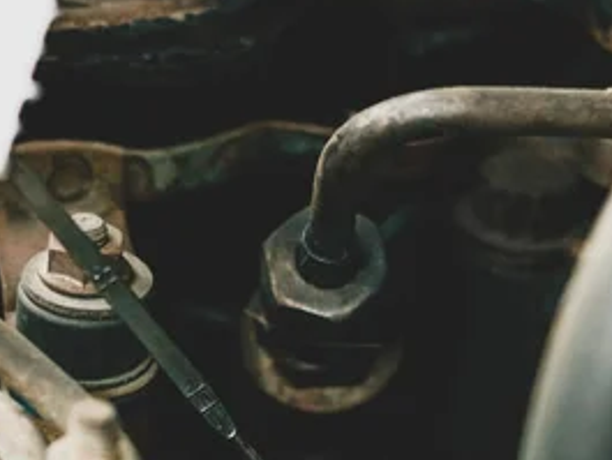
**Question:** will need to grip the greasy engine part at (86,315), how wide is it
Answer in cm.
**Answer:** About 2.8 cm

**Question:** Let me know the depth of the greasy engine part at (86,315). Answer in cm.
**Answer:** About 40.1 cm

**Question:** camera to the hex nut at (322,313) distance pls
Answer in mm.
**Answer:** About 433 mm

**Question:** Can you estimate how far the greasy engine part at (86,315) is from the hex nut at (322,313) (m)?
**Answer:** About 0.059 m

